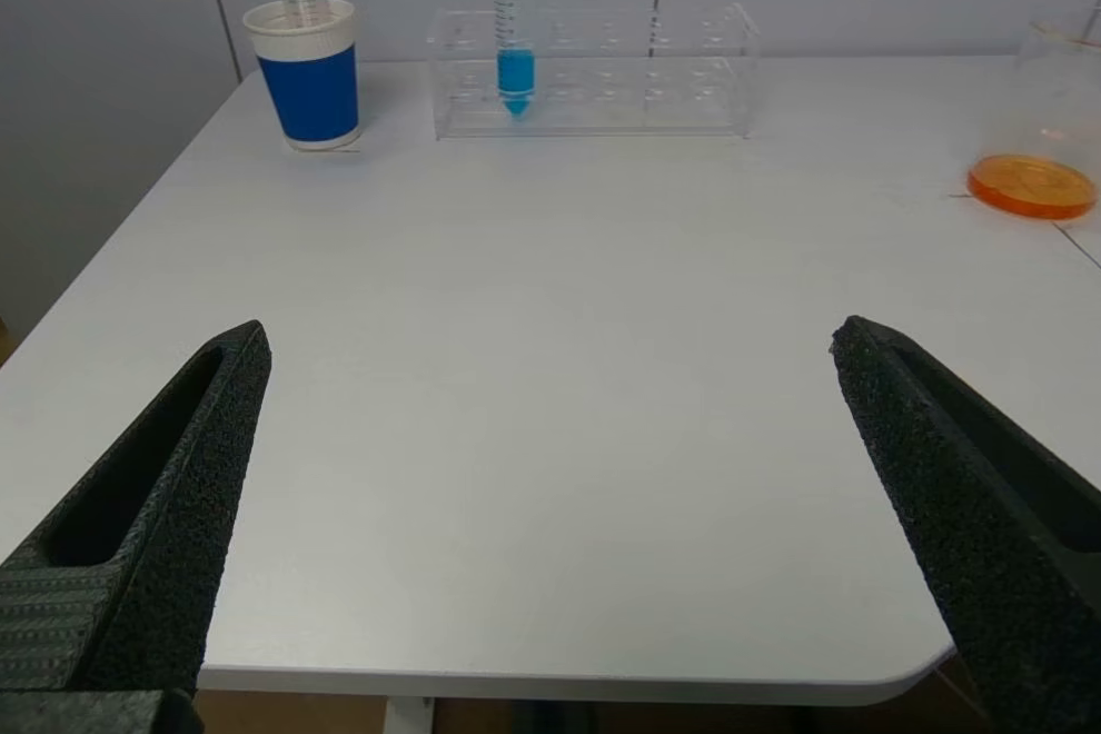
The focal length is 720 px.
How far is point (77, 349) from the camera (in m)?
0.380
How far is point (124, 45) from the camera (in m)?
0.711
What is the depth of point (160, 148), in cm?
79.1
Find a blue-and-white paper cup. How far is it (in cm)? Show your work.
Location: (306, 53)
Edge pixels: (300, 28), (305, 149)
Size in pixels = √((305 − 300)² + (149 − 28)²) = 121 px
Physical size ≈ 8.7 cm
Depth = focal length × physical size ÷ size in pixels = 720 × 8.7 ÷ 121 = 51.8 cm
